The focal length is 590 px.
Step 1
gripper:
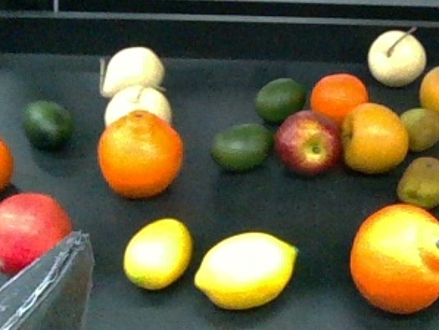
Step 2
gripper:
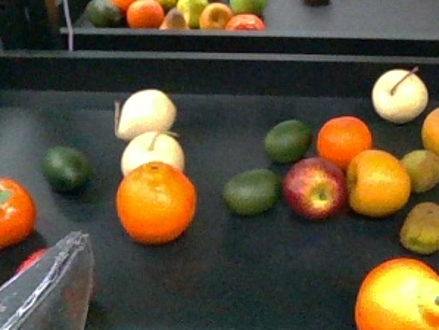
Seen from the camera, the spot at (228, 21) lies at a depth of 1.319 m.
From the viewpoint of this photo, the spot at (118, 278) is 0.707 m away.
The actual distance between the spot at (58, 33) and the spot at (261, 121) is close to 0.454 m.
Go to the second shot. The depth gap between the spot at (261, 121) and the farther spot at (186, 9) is 0.399 m.
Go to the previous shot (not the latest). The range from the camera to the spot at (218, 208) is 0.688 m.
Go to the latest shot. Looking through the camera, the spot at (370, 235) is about 0.729 m away.
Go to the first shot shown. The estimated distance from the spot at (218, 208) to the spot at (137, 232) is 0.095 m.
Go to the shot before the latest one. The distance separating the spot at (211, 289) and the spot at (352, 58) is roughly 0.567 m.
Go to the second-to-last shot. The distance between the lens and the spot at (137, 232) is 0.661 m.
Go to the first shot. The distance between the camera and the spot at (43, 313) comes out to 0.086 m.
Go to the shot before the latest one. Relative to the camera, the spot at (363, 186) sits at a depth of 0.704 m.
